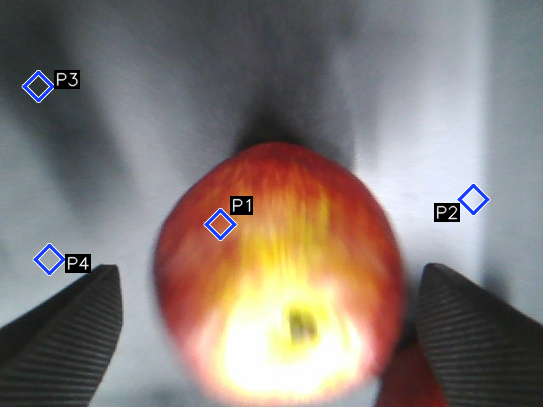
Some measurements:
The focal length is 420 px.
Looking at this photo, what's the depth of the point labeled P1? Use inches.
4.0 inches
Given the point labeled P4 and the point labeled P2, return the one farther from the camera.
the point labeled P4
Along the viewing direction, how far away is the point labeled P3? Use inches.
6.2 inches
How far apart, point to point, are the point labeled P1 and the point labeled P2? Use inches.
4.4 inches
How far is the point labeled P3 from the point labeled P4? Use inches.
3.1 inches
